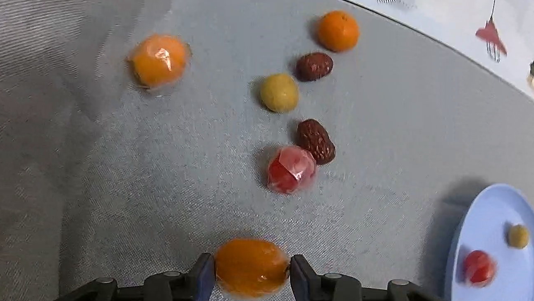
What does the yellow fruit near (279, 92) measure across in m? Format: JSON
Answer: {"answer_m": 0.030}
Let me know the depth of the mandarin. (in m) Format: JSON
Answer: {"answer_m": 0.234}
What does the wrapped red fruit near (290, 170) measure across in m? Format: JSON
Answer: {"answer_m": 0.028}
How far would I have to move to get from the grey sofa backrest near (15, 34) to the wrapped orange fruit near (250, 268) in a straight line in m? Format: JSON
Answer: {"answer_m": 0.146}
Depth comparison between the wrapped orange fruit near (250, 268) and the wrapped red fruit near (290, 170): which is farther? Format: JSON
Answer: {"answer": "wrapped red fruit"}
